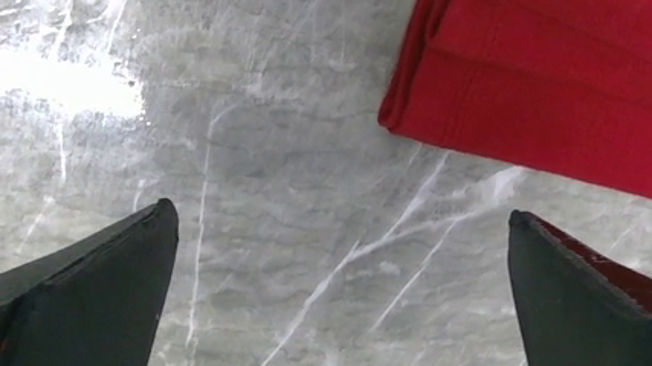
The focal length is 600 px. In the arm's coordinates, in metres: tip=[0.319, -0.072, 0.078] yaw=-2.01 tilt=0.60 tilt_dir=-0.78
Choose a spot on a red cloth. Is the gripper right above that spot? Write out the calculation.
Red cloth: at (632, 23)
Spot straight below the gripper: (307, 141)
Offset right in the image ≈ 0.110 m
Offset up in the image ≈ 0.041 m
Image right, in the arm's axes = (cos(yaw), sin(yaw)) = (cos(-2.01), sin(-2.01)) = (-0.425, -0.905)
Image up, in the arm's axes = (-sin(yaw), cos(yaw)) = (0.905, -0.425)
Move = offset right · image right + offset up · image up = 0.110 · (-0.425, -0.905) + 0.041 · (0.905, -0.425) = (-0.010, -0.117) m
Target = tip + move = (0.319, -0.072) + (-0.010, -0.117) = (0.309, -0.189) m
Distance to move = √((-0.010)² + (-0.117)²) = 0.117 m
Lined up (within 0.02 m)? 0.117 ≥ 0.02, so no
